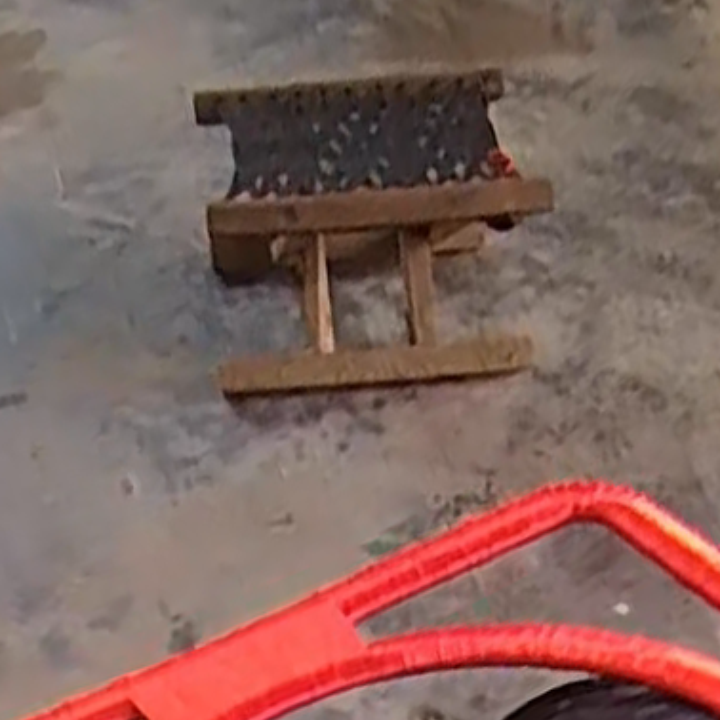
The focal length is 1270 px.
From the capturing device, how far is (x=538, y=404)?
3.589ft

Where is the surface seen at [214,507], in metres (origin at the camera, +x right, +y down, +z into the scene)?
(-0.118, 0.120, 1.018)

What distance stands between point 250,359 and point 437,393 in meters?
0.171

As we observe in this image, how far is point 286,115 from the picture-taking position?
44.53 inches

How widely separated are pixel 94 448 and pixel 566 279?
48.4 centimetres

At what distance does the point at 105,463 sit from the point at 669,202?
0.662 metres

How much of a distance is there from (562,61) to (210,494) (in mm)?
744

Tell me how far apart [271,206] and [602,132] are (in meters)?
0.559

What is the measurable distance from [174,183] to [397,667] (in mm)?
1010

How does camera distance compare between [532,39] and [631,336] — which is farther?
[532,39]

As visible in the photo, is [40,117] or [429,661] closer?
[429,661]

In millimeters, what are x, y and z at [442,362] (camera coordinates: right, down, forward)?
(74, 3, 1140)

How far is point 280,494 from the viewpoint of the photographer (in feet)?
3.356

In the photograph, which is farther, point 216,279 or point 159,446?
point 216,279

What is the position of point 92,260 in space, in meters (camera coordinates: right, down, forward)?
(-0.275, -0.103, 1.299)

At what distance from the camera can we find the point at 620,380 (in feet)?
3.729

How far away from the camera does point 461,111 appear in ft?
3.604

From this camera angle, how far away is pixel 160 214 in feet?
4.451

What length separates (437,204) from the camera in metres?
1.028

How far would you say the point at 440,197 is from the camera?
3.372ft

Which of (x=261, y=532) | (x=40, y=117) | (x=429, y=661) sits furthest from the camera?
(x=40, y=117)

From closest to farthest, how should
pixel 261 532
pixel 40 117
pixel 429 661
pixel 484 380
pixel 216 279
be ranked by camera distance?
1. pixel 429 661
2. pixel 261 532
3. pixel 484 380
4. pixel 216 279
5. pixel 40 117

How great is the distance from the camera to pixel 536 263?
49.27 inches
